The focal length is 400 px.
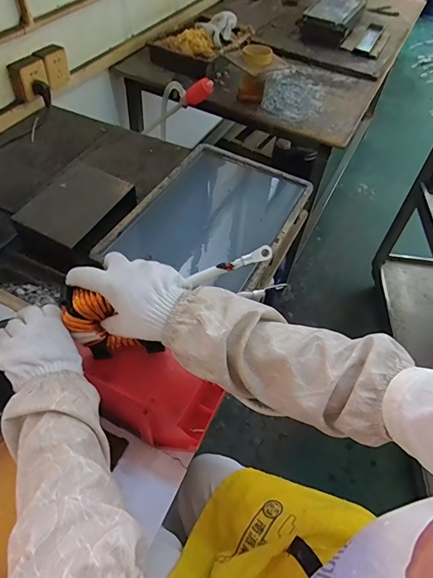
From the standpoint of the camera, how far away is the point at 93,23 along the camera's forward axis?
1219 millimetres

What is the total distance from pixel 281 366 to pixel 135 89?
1.35 meters

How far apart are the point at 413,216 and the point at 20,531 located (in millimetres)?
1588

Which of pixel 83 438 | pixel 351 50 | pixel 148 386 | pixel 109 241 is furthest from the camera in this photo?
pixel 351 50

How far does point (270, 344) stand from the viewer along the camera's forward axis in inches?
15.90

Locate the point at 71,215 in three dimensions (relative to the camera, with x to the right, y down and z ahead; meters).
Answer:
(-0.282, -0.143, 0.789)

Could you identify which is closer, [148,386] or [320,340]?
[320,340]

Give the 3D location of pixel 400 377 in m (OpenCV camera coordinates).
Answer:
(0.169, 0.082, 0.371)

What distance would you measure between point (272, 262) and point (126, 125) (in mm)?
1012

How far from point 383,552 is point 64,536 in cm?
22.1

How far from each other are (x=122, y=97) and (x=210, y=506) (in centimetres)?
137.7

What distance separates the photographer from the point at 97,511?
0.986 feet

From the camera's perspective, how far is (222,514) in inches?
23.64

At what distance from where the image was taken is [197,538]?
578 mm

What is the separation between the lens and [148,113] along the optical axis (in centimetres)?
149.7

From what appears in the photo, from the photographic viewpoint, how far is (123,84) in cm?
143.1

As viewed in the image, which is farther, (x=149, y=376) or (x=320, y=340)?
(x=149, y=376)

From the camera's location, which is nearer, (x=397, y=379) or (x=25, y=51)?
(x=397, y=379)

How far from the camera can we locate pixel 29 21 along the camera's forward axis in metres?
1.02

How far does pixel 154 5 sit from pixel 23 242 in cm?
116.9

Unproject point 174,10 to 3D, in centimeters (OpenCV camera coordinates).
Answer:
(-16.7, -111.4, 162.9)

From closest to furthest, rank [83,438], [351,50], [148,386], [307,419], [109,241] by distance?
[83,438] < [307,419] < [148,386] < [109,241] < [351,50]

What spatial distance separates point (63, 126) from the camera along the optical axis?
1134 millimetres
